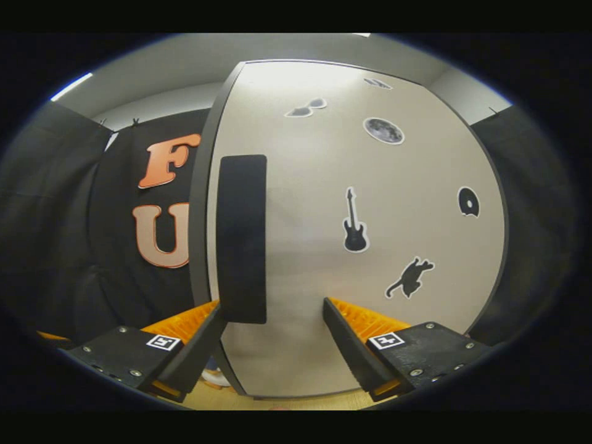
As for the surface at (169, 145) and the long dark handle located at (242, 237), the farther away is the surface at (169, 145).
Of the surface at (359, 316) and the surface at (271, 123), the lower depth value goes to the surface at (359, 316).
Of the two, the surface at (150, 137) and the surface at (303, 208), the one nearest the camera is the surface at (303, 208).
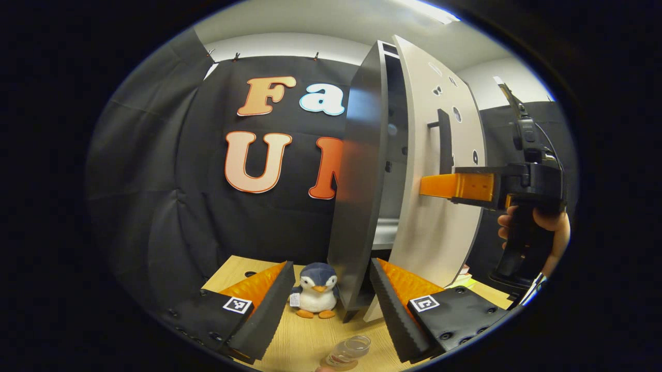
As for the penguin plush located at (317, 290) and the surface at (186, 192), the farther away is the surface at (186, 192).
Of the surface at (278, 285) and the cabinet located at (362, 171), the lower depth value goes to the surface at (278, 285).
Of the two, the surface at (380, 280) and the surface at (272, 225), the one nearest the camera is the surface at (380, 280).
